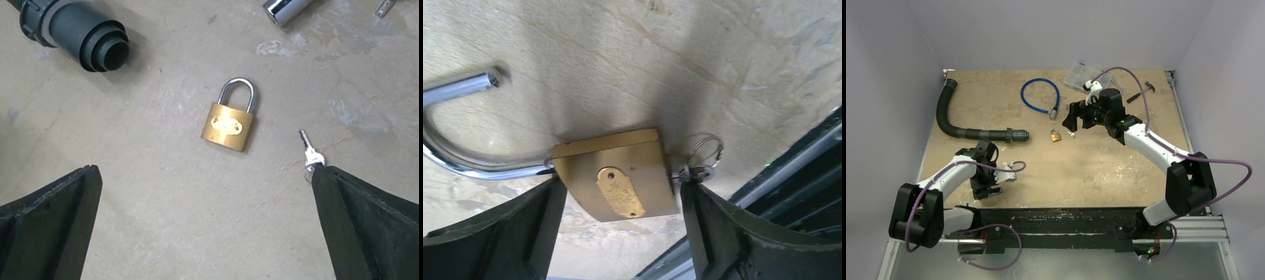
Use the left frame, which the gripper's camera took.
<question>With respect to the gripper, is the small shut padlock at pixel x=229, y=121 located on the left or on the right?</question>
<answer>right</answer>
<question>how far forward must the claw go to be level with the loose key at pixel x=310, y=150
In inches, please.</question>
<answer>approx. 3.9 in</answer>
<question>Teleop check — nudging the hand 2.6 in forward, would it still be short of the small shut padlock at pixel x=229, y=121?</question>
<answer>yep</answer>
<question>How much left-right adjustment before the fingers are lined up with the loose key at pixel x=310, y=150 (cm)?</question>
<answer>7.8 cm to the right</answer>
